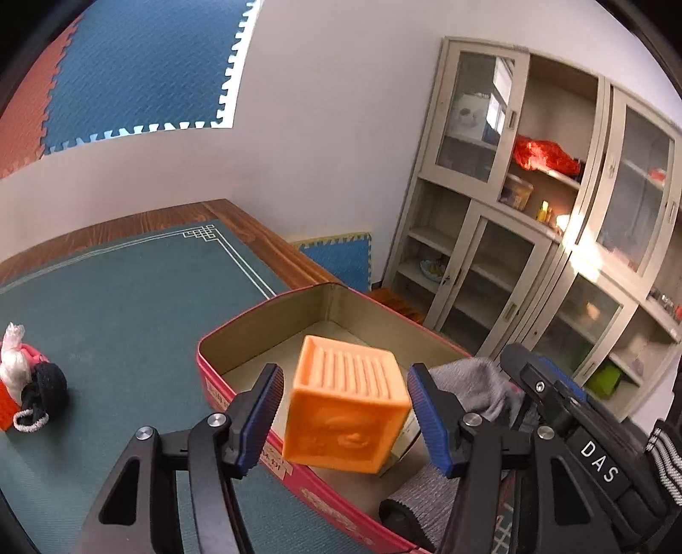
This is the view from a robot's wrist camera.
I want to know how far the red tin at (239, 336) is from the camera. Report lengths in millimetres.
approximately 214 mm
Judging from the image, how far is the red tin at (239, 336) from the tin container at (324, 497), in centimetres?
approximately 14.8 cm
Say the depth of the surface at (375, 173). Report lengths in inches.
approximately 40.9 in
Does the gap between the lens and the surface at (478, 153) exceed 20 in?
yep
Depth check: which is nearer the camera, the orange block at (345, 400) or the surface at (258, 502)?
the orange block at (345, 400)
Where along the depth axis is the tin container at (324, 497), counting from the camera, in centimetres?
approximately 11.7 cm
